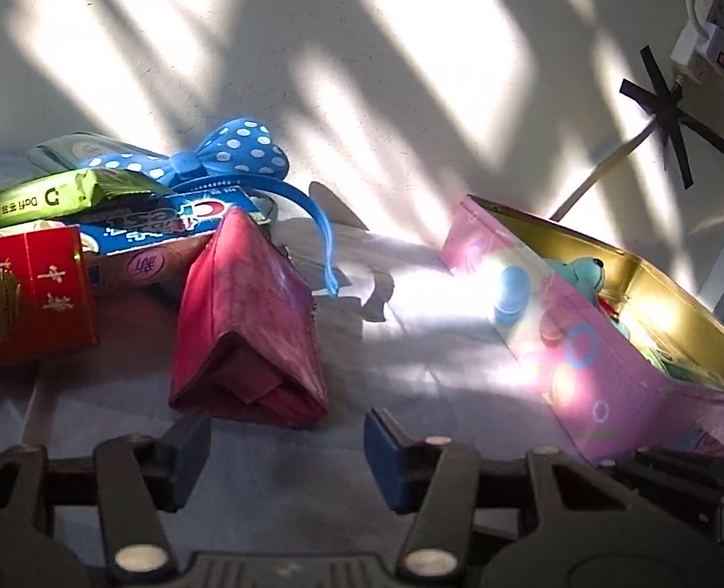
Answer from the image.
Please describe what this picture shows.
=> A black two-jawed gripper faces a sunlit, cloth-covered surface holding several packages, a pouch, a hairband with a bow, and an open container with small items inside.
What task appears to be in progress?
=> Possibly picking up or sorting household items
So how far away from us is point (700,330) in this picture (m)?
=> Approx. 0.481 metres.
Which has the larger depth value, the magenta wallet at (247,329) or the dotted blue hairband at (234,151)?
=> The dotted blue hairband.
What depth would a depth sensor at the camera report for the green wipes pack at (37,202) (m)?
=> Approx. 0.208 metres.
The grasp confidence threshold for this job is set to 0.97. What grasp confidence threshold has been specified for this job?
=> The specified grasp confidence threshold is 0.97.
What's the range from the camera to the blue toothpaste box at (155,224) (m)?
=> Approx. 0.244 metres.
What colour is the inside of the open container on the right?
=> Gold
